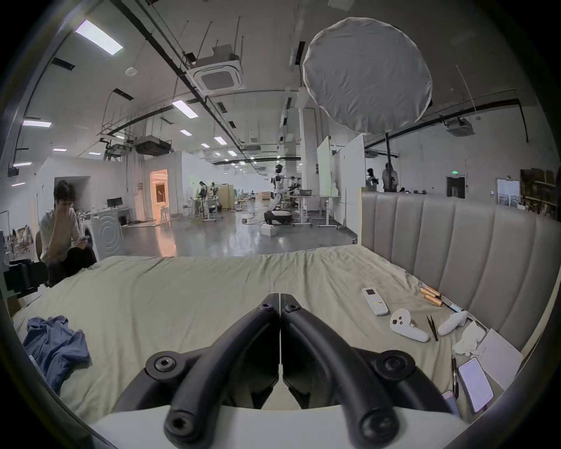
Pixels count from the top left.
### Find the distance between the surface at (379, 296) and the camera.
Maybe 47 cm.

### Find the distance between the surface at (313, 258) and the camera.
Maybe 88 cm.

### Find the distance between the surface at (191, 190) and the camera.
Maybe 664 cm.

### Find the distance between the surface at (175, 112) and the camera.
Maybe 469 cm.

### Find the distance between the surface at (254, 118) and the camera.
Maybe 646 cm.

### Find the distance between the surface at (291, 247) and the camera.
Maybe 258 cm.

